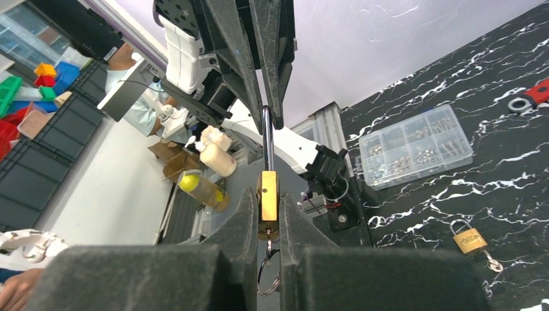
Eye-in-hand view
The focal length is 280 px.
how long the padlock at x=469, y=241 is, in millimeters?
approx. 60mm
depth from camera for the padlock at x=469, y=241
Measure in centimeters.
approx. 44.6cm
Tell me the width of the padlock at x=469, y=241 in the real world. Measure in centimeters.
approx. 3.8cm
